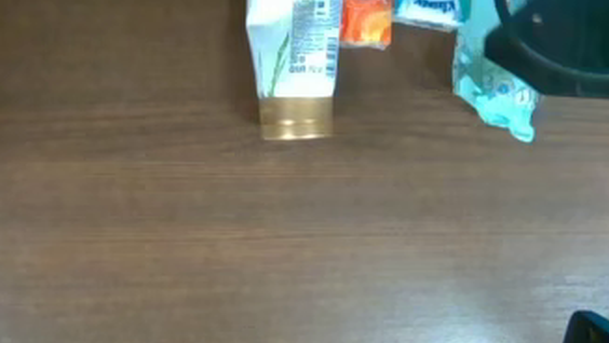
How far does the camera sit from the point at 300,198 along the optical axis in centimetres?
43.4

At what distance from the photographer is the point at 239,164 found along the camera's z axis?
16.61 inches

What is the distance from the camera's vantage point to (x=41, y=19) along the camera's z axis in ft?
1.26

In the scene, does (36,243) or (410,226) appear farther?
(410,226)

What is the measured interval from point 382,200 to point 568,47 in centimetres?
16.6

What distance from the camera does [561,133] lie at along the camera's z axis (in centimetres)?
47.5

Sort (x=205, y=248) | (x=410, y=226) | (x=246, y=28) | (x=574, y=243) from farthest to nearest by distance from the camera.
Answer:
(x=574, y=243), (x=410, y=226), (x=205, y=248), (x=246, y=28)

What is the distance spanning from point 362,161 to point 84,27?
0.21 metres

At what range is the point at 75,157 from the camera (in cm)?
39.6

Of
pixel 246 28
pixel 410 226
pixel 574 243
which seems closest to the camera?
pixel 246 28

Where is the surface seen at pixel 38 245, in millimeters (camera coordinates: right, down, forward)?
(-178, 49, 396)

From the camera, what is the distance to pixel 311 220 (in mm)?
437

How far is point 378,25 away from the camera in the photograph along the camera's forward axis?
0.40 m

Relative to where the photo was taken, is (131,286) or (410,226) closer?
(131,286)

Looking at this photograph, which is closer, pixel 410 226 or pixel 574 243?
pixel 410 226

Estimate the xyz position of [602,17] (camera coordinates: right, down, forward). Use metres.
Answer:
(0.158, -0.082, 0.327)

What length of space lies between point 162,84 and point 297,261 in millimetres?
156

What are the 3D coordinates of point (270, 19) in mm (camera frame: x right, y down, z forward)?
(-22, -97, 383)

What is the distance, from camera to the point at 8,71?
0.38 meters

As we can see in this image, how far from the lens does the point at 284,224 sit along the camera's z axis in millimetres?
433

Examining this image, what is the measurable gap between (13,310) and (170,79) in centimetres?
18.6

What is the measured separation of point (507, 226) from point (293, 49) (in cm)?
22.0

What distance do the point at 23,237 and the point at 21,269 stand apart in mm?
21
